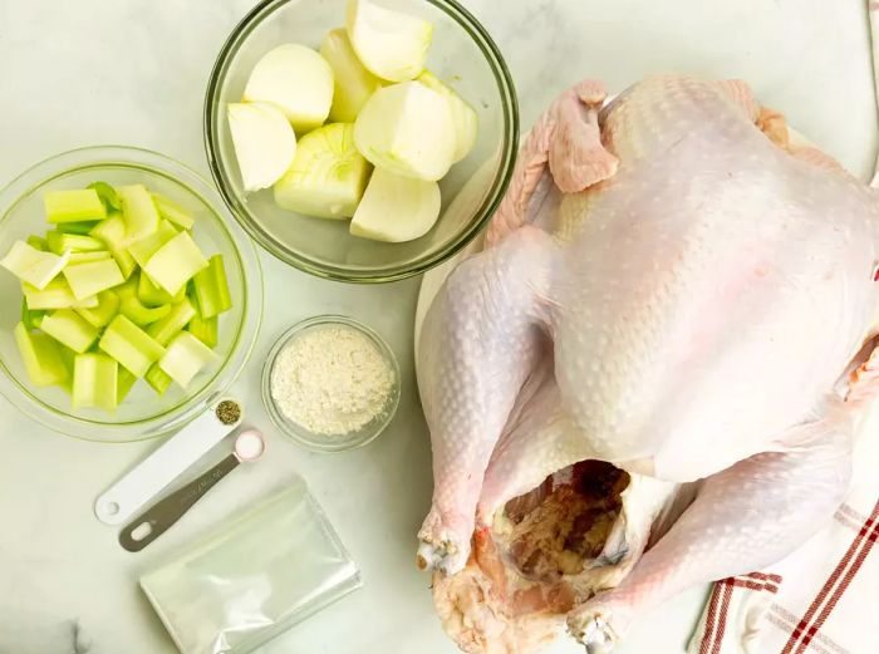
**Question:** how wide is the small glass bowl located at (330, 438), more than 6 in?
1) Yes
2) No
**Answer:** 2) No

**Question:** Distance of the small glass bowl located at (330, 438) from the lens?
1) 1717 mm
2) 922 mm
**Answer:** 2) 922 mm

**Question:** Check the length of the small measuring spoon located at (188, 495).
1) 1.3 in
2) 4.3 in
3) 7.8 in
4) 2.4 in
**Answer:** 2) 4.3 in

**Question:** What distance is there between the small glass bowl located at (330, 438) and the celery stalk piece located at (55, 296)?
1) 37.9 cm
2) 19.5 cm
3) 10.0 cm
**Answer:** 2) 19.5 cm

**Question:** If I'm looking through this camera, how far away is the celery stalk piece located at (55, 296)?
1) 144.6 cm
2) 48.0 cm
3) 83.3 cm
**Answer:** 3) 83.3 cm

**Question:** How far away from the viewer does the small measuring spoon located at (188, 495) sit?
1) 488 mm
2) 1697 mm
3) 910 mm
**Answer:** 3) 910 mm

